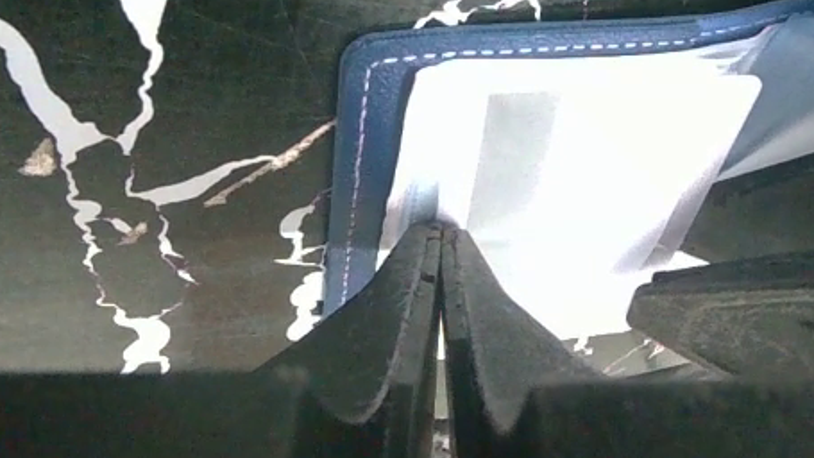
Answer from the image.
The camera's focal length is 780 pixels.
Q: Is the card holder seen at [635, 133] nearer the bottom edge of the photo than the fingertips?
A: no
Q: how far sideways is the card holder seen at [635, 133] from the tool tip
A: right: 3.7 centimetres
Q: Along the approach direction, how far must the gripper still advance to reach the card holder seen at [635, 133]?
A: approximately 1.1 centimetres
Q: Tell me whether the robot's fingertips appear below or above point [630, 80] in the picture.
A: below
